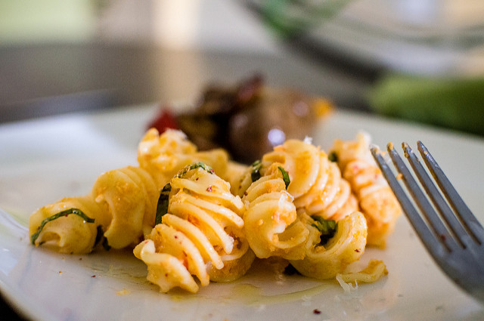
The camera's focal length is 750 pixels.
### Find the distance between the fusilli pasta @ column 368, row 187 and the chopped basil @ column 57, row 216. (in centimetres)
about 10 cm

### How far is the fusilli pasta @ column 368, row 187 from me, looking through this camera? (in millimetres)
about 258 mm

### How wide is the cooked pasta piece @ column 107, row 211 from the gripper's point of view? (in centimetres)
about 2 cm

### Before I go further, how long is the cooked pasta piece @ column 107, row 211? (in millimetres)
about 43 mm

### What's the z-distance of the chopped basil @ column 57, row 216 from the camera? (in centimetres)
about 24 cm

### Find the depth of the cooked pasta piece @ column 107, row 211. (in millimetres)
about 246 mm

